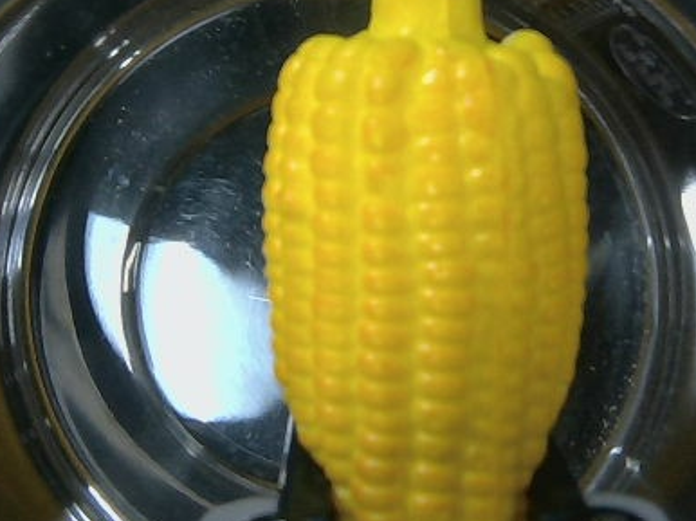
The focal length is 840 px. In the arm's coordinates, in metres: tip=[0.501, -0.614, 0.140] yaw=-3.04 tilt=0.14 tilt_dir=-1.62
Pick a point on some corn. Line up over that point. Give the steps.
Corn: pixel (424, 193)
Where the gripper would land: (415, 461)
Error right in the picture ≈ 0.000 m
Error up in the picture ≈ 0.051 m
Picture right, in the arm's axes = (cos(yaw), sin(yaw)) = (cos(-3.04), sin(-3.04)) = (-0.995, -0.101)
Picture up, in the arm's axes = (-sin(yaw), cos(yaw)) = (0.101, -0.995)
Move = error right · picture right + error up · picture up = 0.000 · (-0.995, -0.101) + 0.051 · (0.101, -0.995) = (0.005, -0.051) m
Goal = tip + move = (0.501, -0.614) + (0.005, -0.051) = (0.506, -0.665) m
Distance to move = √(0.005² + (-0.051)²) = 0.051 m
Lined up before the move (within 0.02 m)? 0.051 ≥ 0.02, so no
